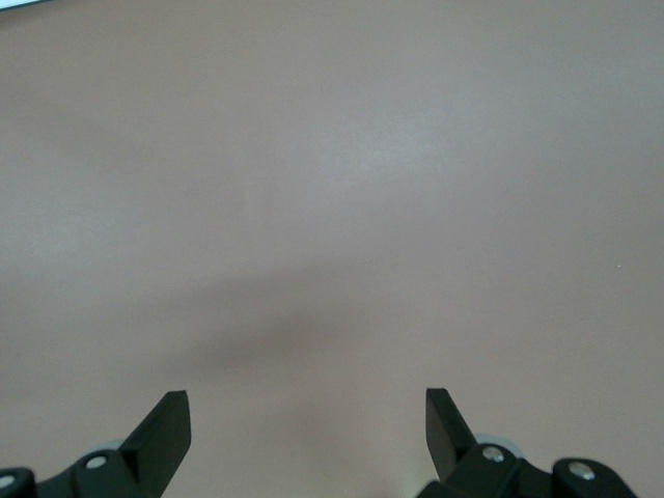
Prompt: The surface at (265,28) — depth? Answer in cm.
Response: Maybe 60.7 centimetres.

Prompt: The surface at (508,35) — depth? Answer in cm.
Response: Maybe 60.4 centimetres.

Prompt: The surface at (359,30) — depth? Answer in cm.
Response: Maybe 60.6 centimetres.

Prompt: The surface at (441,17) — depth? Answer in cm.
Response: Maybe 60.2 centimetres.

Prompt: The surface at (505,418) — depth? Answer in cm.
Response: Maybe 68.0 centimetres.

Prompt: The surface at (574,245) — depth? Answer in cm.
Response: Maybe 64.2 centimetres.

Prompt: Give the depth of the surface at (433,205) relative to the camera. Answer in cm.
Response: Around 63.8 centimetres.

